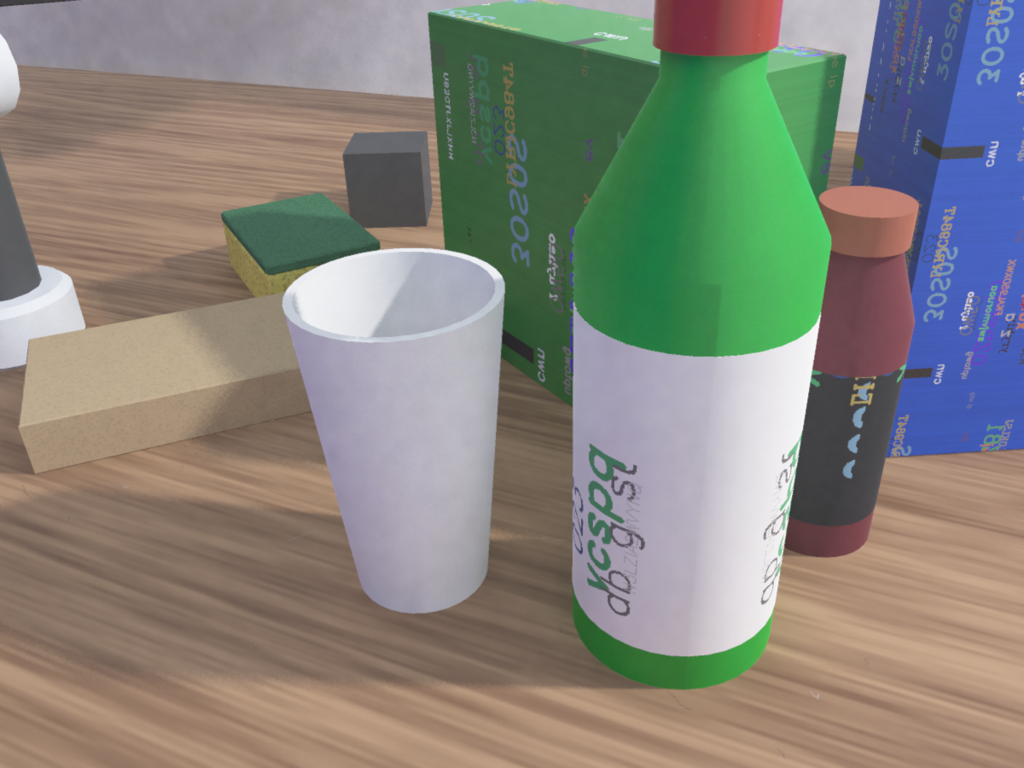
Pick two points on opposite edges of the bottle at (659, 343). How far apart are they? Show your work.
True span ≈ 6.4 cm
Endpoints: (574, 342), (815, 345)
Span in pixels = √((815 − 574)² + (345 − 342)²) = 241 px
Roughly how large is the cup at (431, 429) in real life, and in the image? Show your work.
True span ≈ 12.4 cm
Endpoints: (381, 250), (476, 589)
Span in pixels = √((476 − 381)² + (589 − 250)²) = 352 px
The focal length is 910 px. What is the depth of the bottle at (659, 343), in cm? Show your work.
Distance from the camera = focal length × true span ÷ span in pixels = 910 × 6.4 ÷ 241 = 24.2 cm
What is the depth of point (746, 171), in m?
0.216
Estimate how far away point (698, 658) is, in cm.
28.2
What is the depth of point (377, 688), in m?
0.293
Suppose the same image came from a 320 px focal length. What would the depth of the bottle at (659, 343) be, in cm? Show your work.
Distance from the camera = focal length × true span ÷ span in pixels = 320 × 6.4 ÷ 241 = 8.5 cm
